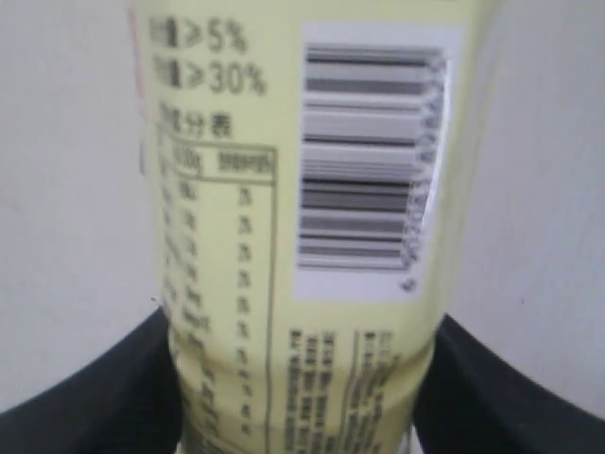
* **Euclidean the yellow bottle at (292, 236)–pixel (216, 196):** 1cm.
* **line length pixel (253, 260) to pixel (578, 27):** 15cm.
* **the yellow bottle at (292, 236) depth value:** 6cm.
